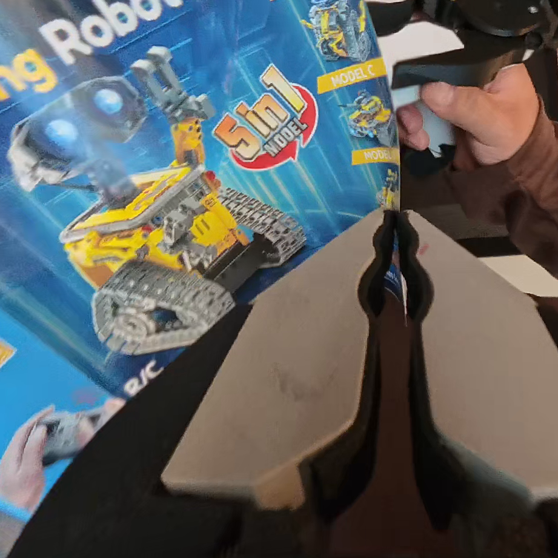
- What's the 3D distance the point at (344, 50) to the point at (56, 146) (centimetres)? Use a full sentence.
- A string stretched from the point at (344, 50) to the point at (56, 146) would measure 9.3 centimetres.
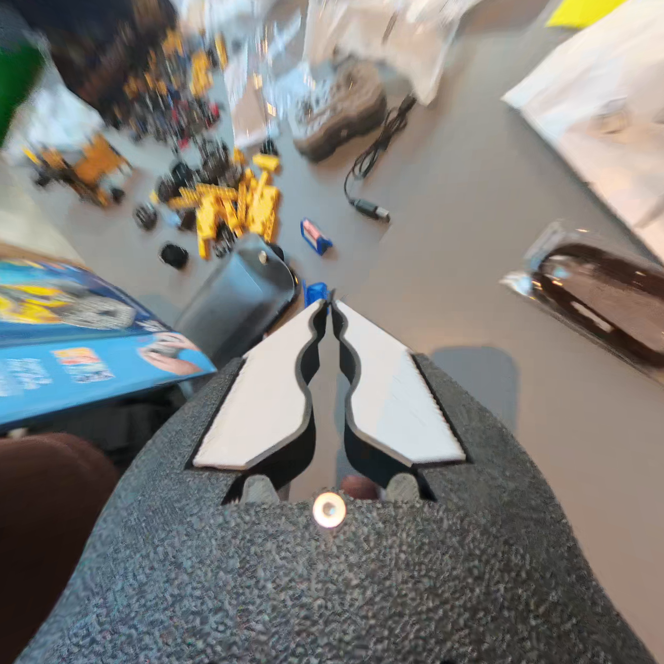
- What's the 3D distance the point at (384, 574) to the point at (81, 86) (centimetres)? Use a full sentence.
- A string stretched from the point at (384, 574) to the point at (81, 86) would measure 75.4 centimetres.
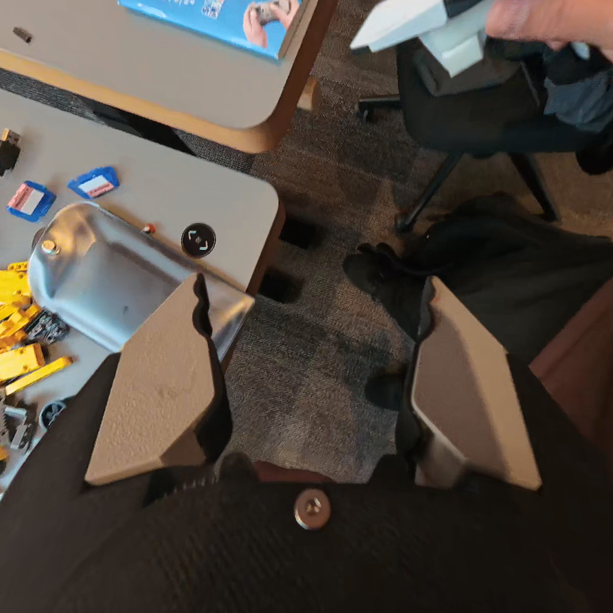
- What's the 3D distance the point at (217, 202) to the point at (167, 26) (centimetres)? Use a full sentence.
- A string stretched from the point at (217, 202) to the point at (167, 26) would measure 12.7 centimetres.
